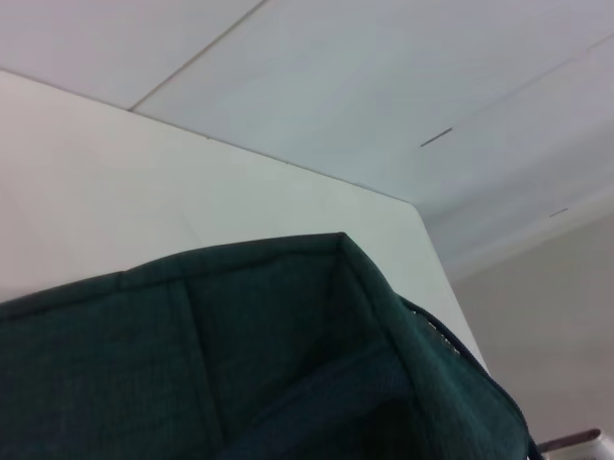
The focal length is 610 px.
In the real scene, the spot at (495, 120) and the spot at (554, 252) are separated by 0.860 m, point to point.
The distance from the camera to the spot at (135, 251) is 0.435 m.
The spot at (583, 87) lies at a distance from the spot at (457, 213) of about 0.396 m.
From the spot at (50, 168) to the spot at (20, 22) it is 0.091 m.
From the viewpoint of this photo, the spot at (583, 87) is 0.719 m away.
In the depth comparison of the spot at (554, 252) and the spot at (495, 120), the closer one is the spot at (495, 120).
